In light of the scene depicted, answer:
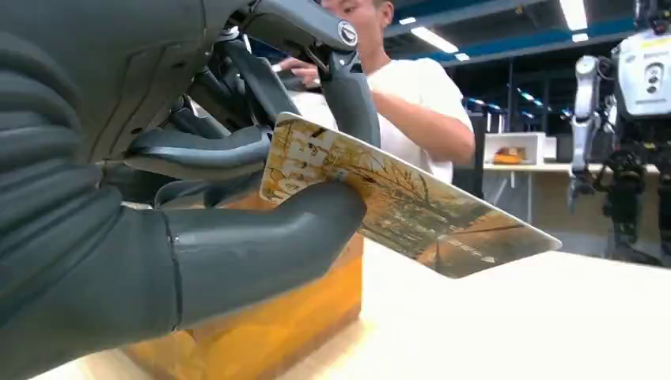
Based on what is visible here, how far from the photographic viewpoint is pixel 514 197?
4.902ft

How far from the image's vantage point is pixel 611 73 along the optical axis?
103.3 cm

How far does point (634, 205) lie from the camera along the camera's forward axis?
3.293ft

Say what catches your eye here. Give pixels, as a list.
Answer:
- card (380, 194)
